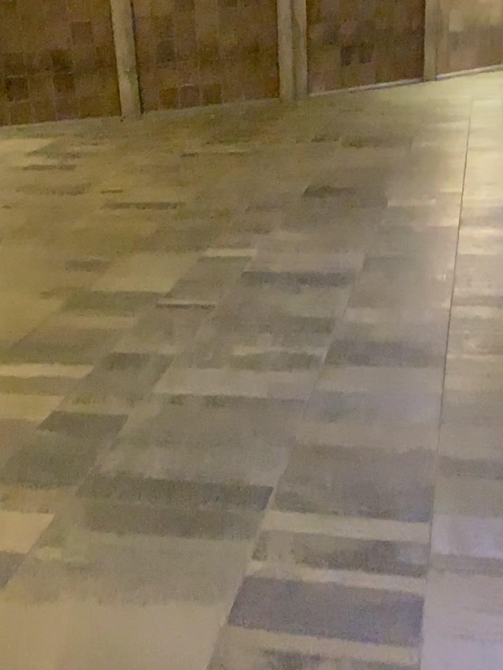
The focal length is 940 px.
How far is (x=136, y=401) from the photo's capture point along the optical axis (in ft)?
11.2

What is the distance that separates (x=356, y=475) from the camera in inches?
112

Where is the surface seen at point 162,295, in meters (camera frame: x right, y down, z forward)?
(-0.43, -0.19, 4.52)

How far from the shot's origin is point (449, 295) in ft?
14.1

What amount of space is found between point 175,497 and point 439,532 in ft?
2.54

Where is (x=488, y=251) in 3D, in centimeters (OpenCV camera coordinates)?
(122, -43, 488)

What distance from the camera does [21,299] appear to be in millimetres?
4578

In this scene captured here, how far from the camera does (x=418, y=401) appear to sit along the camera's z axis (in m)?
3.29

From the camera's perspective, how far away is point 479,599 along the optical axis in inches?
88.8

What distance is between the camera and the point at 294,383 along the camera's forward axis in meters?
3.49

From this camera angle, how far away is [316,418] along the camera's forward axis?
10.5 feet

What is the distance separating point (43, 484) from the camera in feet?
9.43

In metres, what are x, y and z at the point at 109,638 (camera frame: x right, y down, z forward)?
(-0.33, 0.71, 2.17)
